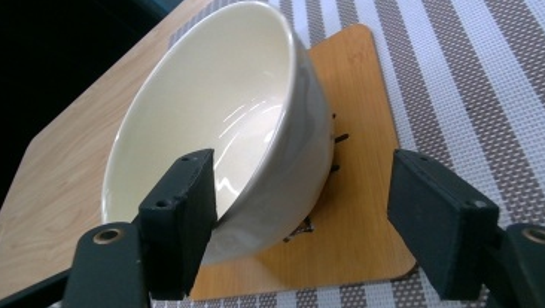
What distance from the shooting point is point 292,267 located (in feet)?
0.50

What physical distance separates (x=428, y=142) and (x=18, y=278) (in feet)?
1.60

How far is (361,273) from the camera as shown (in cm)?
13.0

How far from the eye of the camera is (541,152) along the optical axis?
4.34 inches

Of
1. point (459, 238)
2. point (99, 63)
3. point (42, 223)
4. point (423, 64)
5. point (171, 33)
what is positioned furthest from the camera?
point (99, 63)

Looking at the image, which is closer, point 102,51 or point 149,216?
point 149,216

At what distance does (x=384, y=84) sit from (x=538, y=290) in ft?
0.41

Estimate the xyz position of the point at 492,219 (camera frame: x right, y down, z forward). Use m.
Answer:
(0.044, 0.013, 0.065)

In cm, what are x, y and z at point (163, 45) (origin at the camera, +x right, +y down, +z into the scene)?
(-13.3, -13.2, 39.4)

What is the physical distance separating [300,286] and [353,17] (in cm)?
15.7

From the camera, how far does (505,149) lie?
11.8 cm

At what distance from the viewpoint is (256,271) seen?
165mm

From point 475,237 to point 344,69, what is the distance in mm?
131

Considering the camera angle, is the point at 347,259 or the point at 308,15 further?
the point at 308,15

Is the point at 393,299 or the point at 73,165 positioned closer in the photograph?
the point at 393,299

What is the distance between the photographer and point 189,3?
39.0 cm

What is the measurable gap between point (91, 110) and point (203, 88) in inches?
14.60

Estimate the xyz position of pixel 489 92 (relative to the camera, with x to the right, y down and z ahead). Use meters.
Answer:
(0.087, -0.025, 0.129)

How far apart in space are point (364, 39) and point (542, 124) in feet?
0.32

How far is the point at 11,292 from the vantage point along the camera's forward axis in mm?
396

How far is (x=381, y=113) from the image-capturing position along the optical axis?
153 millimetres

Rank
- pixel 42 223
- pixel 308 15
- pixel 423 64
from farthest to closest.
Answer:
pixel 42 223 → pixel 308 15 → pixel 423 64

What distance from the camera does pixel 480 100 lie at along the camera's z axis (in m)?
0.13
